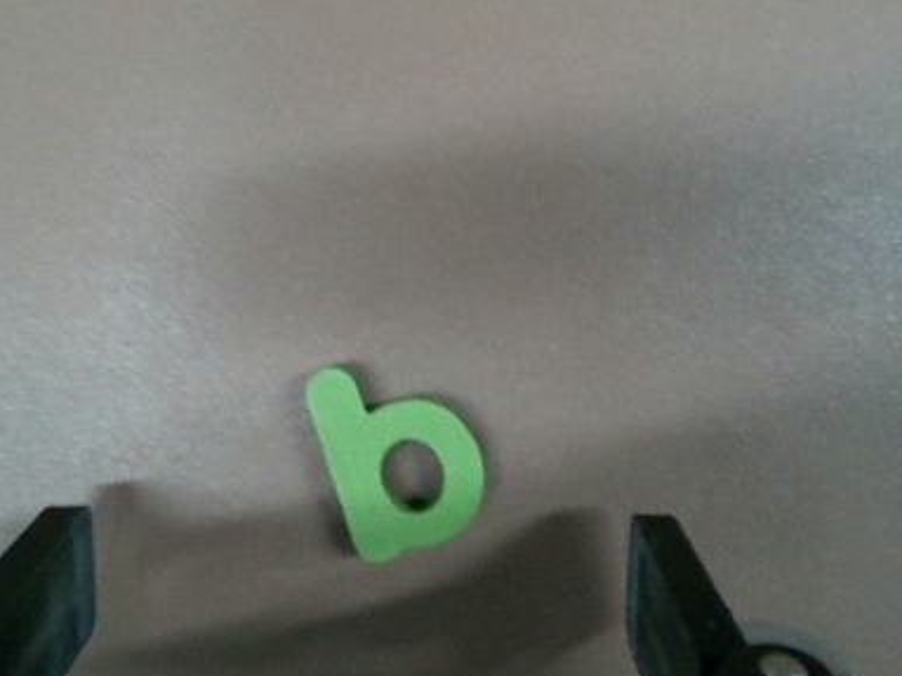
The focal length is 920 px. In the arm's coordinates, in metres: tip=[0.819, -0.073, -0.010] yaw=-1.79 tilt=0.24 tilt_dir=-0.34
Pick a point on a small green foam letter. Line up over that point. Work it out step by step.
Small green foam letter: pixel (356, 432)
Where the gripper would land: (362, 557)
Error right in the image: about 0.000 m
Error up in the image: about 0.024 m
Image right, in the arm's axes = (cos(yaw), sin(yaw)) = (cos(-1.79), sin(-1.79)) = (-0.217, -0.976)
Image up, in the arm's axes = (-sin(yaw), cos(yaw)) = (0.976, -0.217)
Move = error right * image right + error up * image up = 0.000 * (-0.217, -0.976) + 0.024 * (0.976, -0.217) = (0.023, -0.005) m
New position = tip + move = (0.819, -0.073) + (0.023, -0.005) = (0.842, -0.078) m
Length of the move = sqrt(0.023^2 + (-0.005)^2) = 0.024 m
Already lined up (within 0.02 m)? 0.024 >= 0.02, so no
